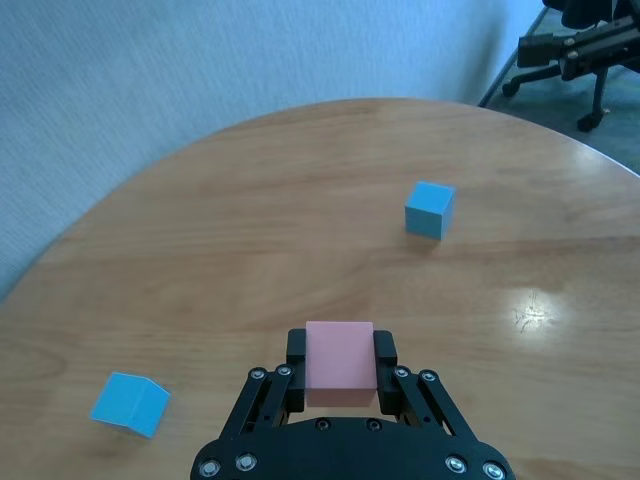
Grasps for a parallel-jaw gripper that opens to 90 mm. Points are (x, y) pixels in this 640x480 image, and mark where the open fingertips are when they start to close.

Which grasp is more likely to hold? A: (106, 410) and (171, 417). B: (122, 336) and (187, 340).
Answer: A

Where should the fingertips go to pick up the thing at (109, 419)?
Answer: [[116, 462], [151, 364]]

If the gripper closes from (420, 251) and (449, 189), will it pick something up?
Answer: Yes

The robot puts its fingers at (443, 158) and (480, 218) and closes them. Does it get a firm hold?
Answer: No

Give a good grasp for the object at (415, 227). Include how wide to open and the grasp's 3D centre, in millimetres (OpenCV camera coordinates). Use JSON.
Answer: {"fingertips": [[399, 209], [462, 226]], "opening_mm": 53, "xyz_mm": [94, -22, 321]}

